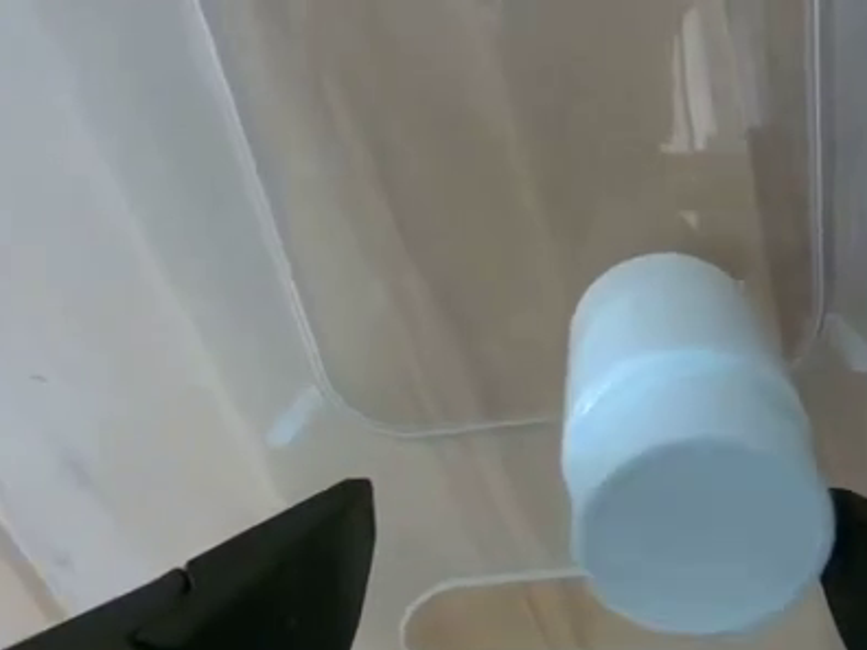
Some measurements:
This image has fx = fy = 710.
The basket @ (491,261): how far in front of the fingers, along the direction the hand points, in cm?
Roughly 6.4 cm.
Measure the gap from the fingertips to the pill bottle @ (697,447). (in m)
0.024 m away.
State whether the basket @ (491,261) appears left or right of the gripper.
Left, judging by the image.
